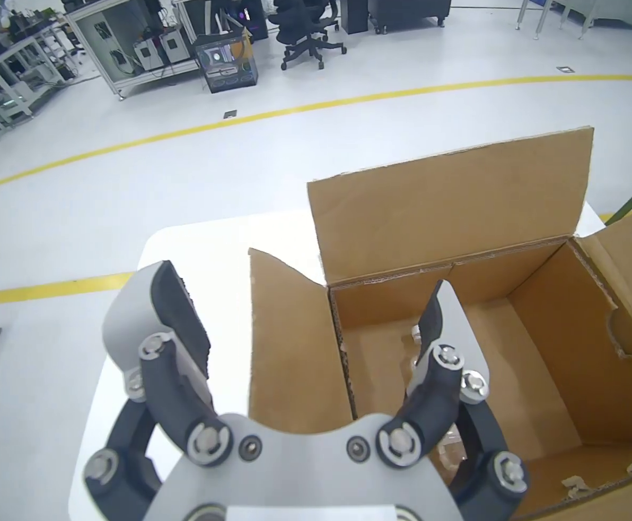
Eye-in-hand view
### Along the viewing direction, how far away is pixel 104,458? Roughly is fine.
Roughly 0.06 meters.

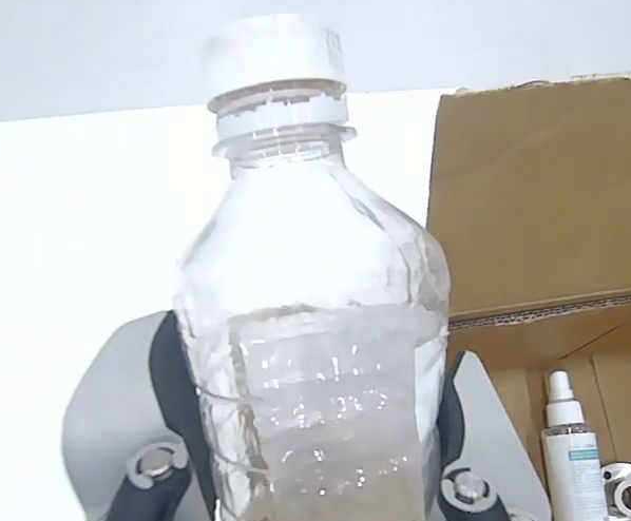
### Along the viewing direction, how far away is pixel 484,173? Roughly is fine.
Roughly 0.22 meters.

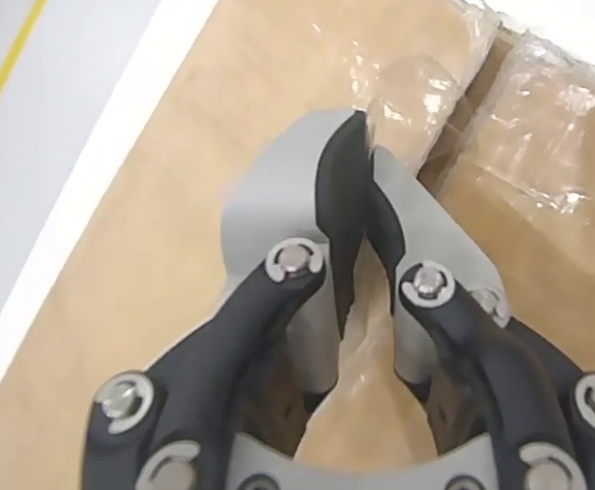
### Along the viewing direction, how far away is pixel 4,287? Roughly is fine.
Roughly 1.85 meters.

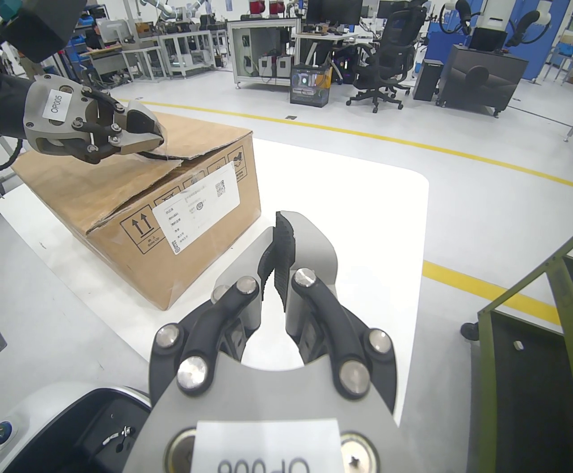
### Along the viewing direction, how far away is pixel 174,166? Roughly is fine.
Roughly 0.24 meters.

